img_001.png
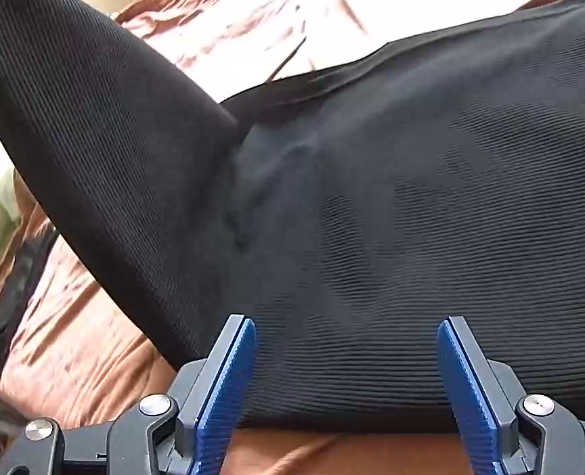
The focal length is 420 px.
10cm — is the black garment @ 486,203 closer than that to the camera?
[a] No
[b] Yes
[a] No
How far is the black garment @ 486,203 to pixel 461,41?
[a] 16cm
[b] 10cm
[a] 16cm
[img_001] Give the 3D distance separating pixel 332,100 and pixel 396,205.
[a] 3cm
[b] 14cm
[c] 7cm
[b] 14cm
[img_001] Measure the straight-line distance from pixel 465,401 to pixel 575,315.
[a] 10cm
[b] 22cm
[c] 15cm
[a] 10cm
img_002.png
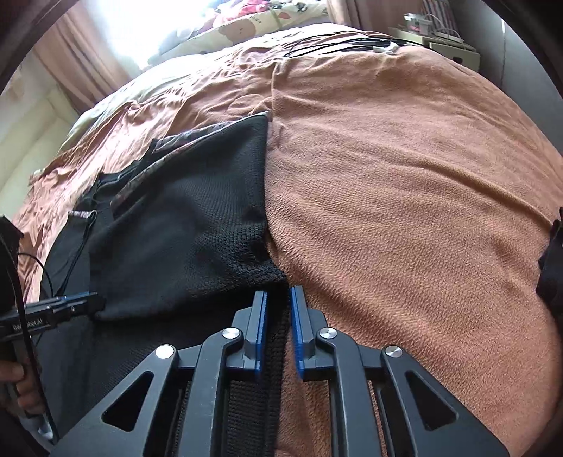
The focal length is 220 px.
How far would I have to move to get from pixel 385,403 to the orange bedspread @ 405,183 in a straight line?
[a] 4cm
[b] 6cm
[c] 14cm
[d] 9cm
[c] 14cm
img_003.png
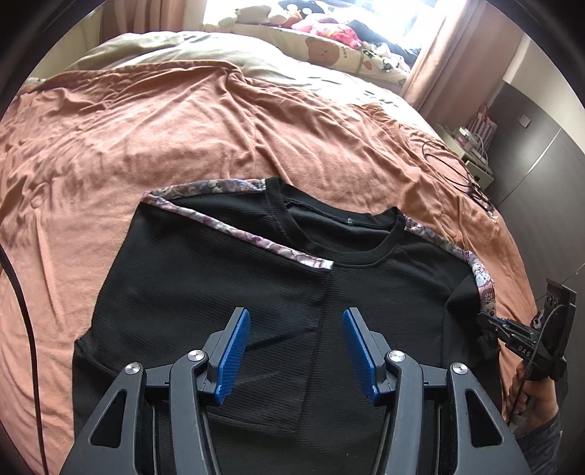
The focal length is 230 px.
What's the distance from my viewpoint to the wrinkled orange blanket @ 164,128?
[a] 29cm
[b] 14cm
[a] 29cm
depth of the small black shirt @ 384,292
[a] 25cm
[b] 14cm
[a] 25cm
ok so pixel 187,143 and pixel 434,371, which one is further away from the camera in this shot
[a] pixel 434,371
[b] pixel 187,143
[b] pixel 187,143
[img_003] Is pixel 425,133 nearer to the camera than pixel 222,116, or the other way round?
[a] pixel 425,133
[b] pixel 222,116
[b] pixel 222,116
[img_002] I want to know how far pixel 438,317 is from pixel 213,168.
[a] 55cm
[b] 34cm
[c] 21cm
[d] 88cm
[c] 21cm
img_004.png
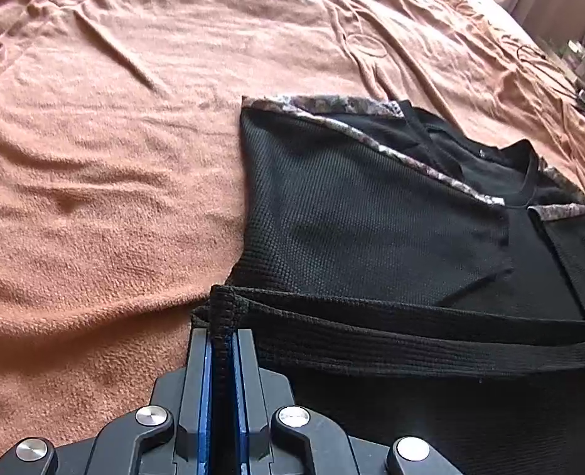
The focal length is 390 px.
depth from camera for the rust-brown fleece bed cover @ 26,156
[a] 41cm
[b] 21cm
[b] 21cm
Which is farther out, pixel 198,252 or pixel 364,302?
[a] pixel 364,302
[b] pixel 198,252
[b] pixel 198,252
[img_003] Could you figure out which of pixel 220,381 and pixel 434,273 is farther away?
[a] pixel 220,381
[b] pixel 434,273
[b] pixel 434,273
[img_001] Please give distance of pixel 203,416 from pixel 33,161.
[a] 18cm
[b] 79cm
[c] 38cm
[a] 18cm
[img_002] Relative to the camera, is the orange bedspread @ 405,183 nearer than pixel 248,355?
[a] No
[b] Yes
[a] No
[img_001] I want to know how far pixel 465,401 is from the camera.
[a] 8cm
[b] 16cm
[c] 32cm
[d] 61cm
[a] 8cm
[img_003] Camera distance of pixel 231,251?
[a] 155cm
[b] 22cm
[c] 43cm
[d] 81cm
[b] 22cm
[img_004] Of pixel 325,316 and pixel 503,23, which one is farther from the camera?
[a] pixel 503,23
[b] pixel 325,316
[a] pixel 503,23
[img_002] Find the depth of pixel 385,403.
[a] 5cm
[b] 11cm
[a] 5cm
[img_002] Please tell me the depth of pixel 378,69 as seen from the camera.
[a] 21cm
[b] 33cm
[a] 21cm
